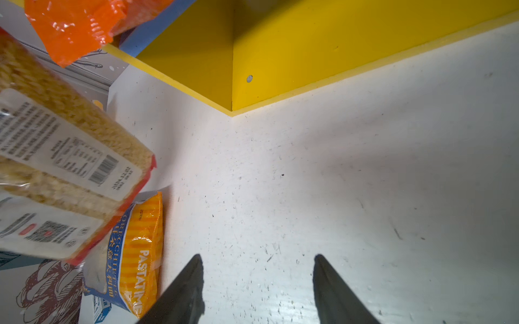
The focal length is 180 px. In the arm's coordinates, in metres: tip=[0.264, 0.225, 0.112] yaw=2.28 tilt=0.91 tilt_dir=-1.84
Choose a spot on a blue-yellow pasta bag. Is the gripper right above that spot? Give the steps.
Blue-yellow pasta bag: at (134, 252)
Going straight down, the gripper lands at: (317, 237)
Gap right in the picture ~ -0.278 m
Gap up in the picture ~ -0.037 m
Picture right, in the arm's axes = (cos(yaw), sin(yaw)) = (cos(2.28), sin(2.28)) = (-0.651, 0.759)
Picture up, in the arm's axes = (-sin(yaw), cos(yaw)) = (-0.759, -0.651)
Move = gap right * picture right + gap up * picture up = -0.278 * (-0.651, 0.759) + (-0.037) * (-0.759, -0.651) = (0.209, -0.187) m
New position = tip + move = (0.264, 0.225) + (0.209, -0.187) = (0.473, 0.038) m
Length of the move = sqrt(0.209**2 + (-0.187)**2) = 0.280 m
Lined up (within 0.02 m)? 0.280 >= 0.02, so no
